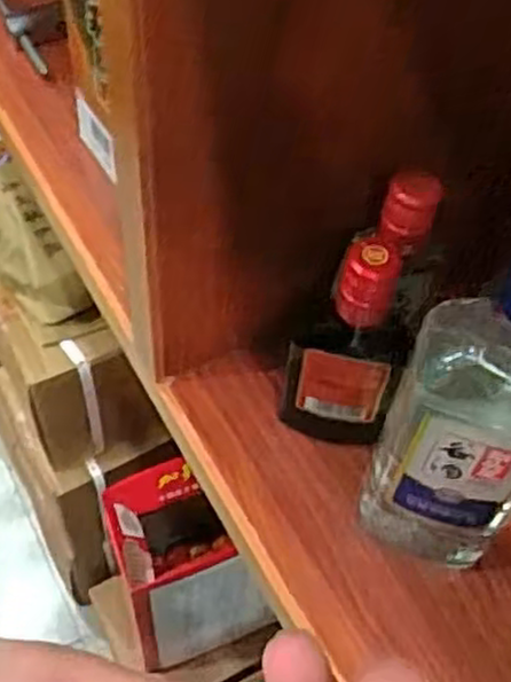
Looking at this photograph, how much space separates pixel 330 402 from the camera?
1.586 feet

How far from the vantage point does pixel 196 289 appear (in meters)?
0.528

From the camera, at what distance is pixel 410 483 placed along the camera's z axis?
41.8cm

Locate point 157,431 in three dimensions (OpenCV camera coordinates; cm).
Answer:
(-12.5, 11.4, 107.1)

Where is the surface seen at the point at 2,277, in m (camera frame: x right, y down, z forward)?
(-0.289, -0.072, 0.950)

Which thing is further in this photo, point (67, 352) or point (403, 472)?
point (67, 352)

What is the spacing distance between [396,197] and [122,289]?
0.751 ft

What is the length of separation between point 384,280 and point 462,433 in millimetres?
81

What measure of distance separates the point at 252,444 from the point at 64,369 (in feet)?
1.515

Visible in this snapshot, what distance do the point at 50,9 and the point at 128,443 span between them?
1.810 feet

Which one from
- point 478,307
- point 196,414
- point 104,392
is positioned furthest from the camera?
point 104,392

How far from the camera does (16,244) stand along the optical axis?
923mm

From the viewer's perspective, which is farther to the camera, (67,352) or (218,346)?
(67,352)

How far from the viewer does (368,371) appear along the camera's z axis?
0.454 m

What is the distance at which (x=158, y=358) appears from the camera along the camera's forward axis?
0.549m

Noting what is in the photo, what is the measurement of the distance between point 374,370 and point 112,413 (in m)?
0.654

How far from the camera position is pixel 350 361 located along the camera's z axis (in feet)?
1.486

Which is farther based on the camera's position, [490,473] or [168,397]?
[168,397]

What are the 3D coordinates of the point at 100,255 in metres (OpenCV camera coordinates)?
(-0.112, -0.062, 0.602)

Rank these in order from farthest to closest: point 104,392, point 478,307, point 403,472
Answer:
1. point 104,392
2. point 403,472
3. point 478,307

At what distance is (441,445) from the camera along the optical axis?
1.247 feet

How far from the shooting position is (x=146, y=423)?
1064mm

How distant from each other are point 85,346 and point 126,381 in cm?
8.8
